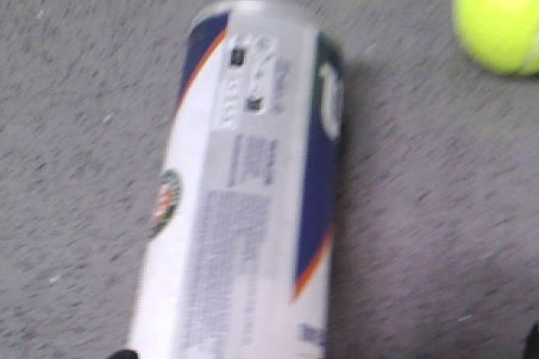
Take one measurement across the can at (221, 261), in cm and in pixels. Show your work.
Real size ≈ 7.1 cm
Endpoints: (146, 257), (329, 269)
Apparent size = sqrt((329 - 146)^2 + (269 - 257)^2) = 183 px
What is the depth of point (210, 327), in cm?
20.3
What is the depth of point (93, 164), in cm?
31.5
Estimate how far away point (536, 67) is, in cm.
29.0
